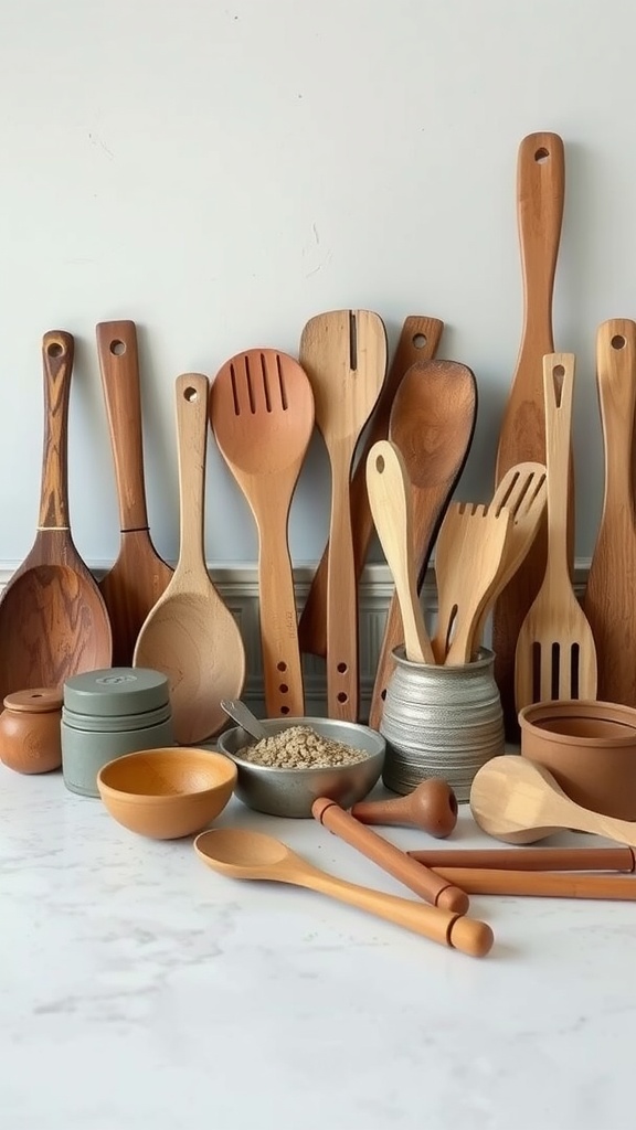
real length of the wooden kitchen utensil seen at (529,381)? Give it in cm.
48.8cm
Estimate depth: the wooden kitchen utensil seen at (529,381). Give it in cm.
125.4cm
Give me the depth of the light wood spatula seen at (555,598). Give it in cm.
122.5cm
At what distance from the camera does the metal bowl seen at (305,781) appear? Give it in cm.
110.7cm
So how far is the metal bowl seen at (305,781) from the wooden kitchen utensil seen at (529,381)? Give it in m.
0.381m
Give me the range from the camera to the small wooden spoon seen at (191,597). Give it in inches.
50.0in
